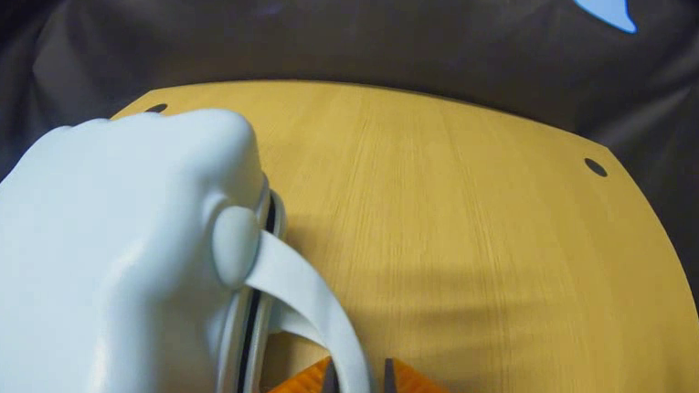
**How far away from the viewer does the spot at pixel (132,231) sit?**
~82 mm.

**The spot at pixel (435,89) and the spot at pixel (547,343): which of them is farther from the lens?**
The spot at pixel (435,89).

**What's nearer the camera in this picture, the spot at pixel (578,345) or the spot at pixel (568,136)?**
The spot at pixel (578,345).

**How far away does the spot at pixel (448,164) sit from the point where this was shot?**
~340 mm.

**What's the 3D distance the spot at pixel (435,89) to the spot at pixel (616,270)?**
~434 mm.

